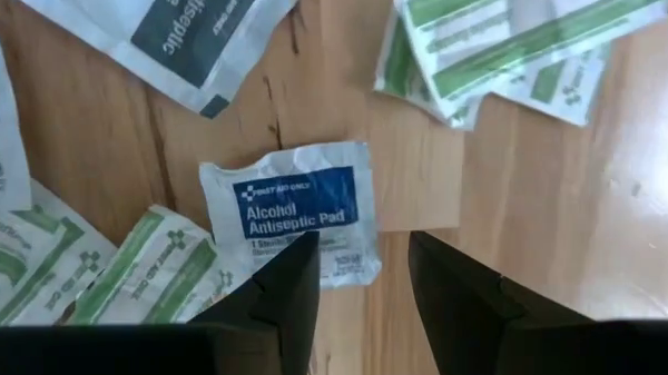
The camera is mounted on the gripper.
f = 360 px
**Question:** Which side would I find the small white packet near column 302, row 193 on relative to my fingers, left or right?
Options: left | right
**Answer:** left

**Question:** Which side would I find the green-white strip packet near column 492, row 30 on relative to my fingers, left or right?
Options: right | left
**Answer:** right

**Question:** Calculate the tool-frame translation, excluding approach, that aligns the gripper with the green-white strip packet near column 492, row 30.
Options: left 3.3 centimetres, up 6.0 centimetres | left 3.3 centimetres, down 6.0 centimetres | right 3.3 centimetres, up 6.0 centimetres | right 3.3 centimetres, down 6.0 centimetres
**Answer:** right 3.3 centimetres, up 6.0 centimetres

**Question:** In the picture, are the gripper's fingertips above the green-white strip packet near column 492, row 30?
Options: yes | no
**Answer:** no

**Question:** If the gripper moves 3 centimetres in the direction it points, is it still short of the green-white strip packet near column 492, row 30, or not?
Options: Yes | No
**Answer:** No

